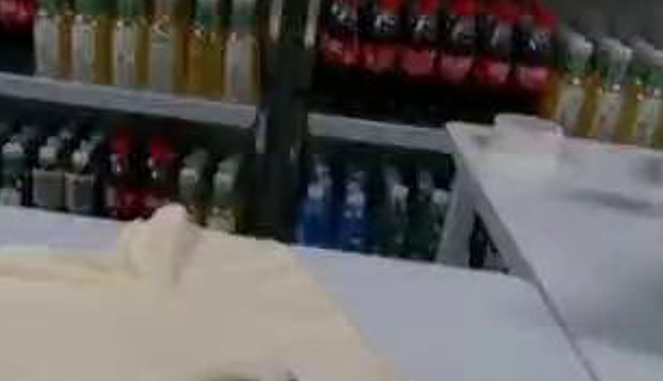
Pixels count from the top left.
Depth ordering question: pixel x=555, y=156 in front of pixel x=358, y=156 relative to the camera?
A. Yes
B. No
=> A
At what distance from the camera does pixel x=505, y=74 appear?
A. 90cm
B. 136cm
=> B
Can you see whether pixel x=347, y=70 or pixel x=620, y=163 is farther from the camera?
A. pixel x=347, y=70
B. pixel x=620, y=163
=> A
